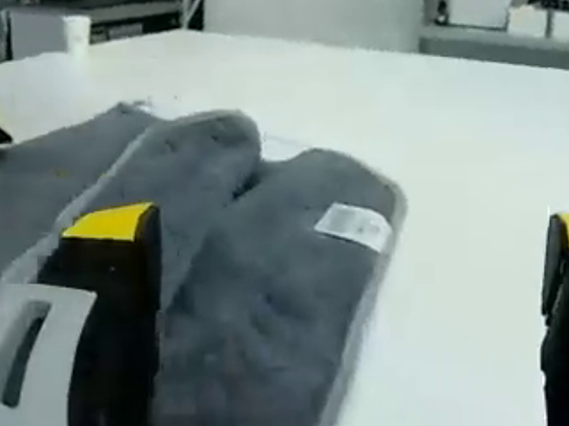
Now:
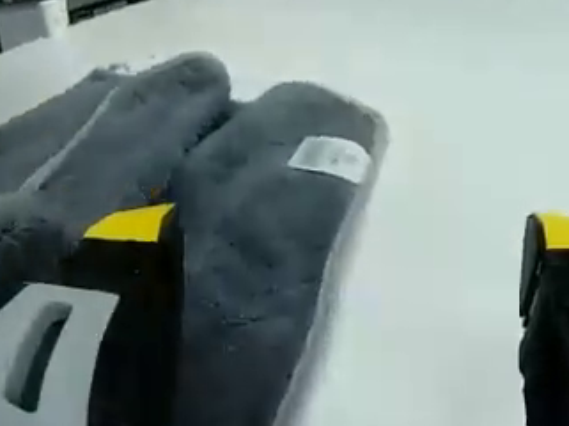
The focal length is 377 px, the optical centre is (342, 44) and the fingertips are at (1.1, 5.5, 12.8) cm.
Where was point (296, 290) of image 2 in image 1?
[325, 344]
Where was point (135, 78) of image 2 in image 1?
[166, 124]
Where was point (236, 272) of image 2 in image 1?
[269, 324]
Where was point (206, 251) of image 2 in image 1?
[240, 302]
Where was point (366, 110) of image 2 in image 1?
[387, 182]
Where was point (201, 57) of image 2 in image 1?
[234, 115]
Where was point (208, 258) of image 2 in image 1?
[242, 309]
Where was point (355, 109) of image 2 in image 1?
[378, 180]
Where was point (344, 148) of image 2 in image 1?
[369, 218]
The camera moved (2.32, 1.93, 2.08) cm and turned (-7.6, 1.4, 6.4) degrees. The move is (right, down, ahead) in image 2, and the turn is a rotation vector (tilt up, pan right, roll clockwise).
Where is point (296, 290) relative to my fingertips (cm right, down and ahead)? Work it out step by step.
Match in image 1: (325, 344)
Lens distortion: too large to triangulate
Estimated depth ≈ 13.7 cm
Right of the camera ≈ -2.0 cm
Down from the camera ≈ 10.6 cm
From the fingertips = (right, down, depth) - fingertips = (-2.0, 10.6, 13.7) - (1.1, 5.5, 12.8) = (-3.1, 5.1, 0.9) cm
Between the fingers? no
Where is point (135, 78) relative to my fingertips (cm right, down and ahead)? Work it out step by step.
Match in image 1: (166, 124)
Lens distortion: too large to triangulate
Estimated depth ≈ 29.7 cm
Right of the camera ≈ -18.4 cm
Down from the camera ≈ 3.1 cm
From the fingertips = (right, down, depth) - fingertips = (-18.4, 3.1, 29.7) - (1.1, 5.5, 12.8) = (-19.5, -2.4, 16.9) cm
Between the fingers? no
